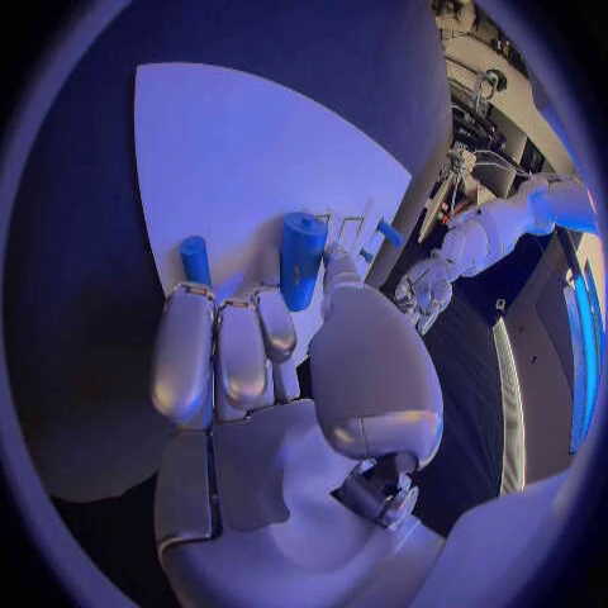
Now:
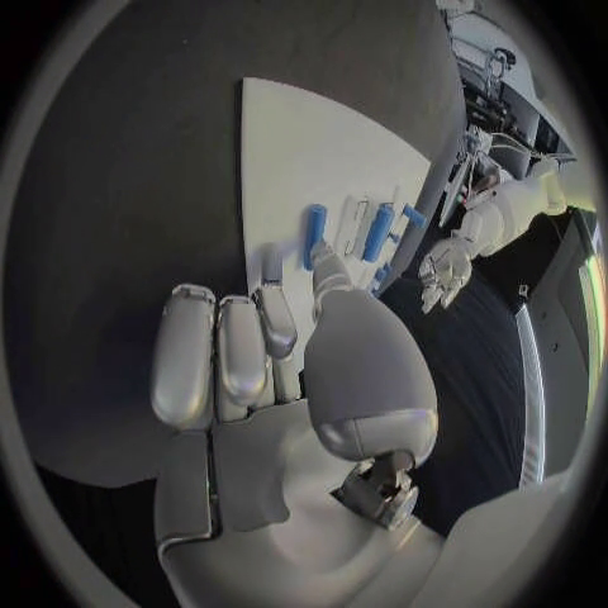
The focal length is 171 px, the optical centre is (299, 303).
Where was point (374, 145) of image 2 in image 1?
[341, 146]
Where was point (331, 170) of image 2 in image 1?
[276, 175]
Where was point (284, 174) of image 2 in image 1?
[203, 183]
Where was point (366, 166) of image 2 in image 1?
[330, 173]
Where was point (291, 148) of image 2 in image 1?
[213, 148]
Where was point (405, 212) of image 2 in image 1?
[381, 228]
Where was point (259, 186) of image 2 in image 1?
[167, 203]
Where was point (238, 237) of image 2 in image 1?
[150, 267]
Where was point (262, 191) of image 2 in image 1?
[173, 209]
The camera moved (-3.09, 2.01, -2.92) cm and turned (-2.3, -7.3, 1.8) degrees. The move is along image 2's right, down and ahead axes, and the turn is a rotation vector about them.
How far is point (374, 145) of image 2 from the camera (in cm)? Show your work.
In image 1: (341, 146)
Lens distortion: too large to triangulate
Estimated depth ≈ 13.8 cm
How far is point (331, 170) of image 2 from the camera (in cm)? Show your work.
In image 1: (276, 175)
Lens distortion: too large to triangulate
Estimated depth ≈ 12.6 cm
